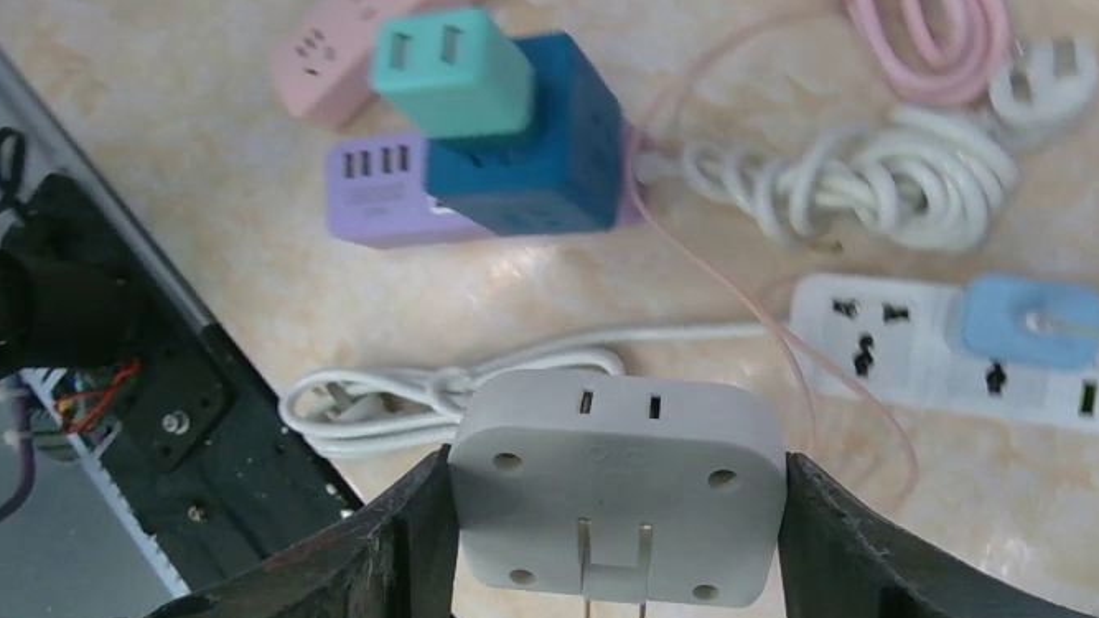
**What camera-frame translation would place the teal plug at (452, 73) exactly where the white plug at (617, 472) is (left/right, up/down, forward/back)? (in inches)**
2.1 inches to the right, 4.3 inches down and 3.3 inches back

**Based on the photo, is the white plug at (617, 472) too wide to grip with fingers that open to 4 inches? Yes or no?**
no

